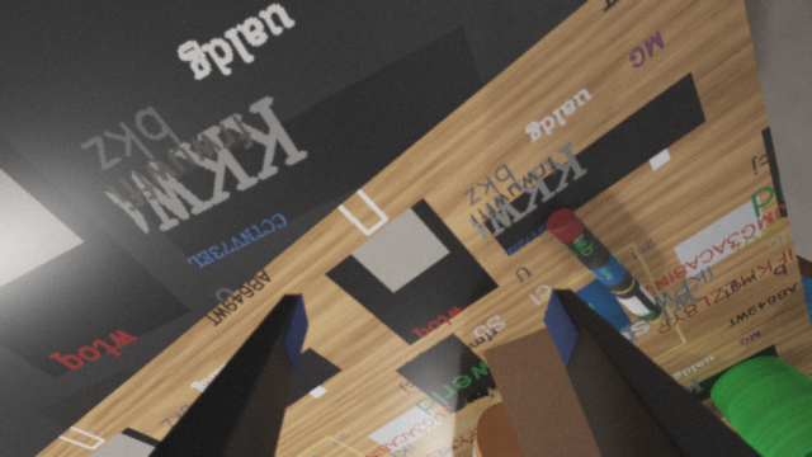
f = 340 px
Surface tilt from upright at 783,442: 3°
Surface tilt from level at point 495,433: 90°
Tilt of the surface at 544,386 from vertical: 0°
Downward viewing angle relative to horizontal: 61°
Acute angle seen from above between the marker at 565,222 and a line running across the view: 43°
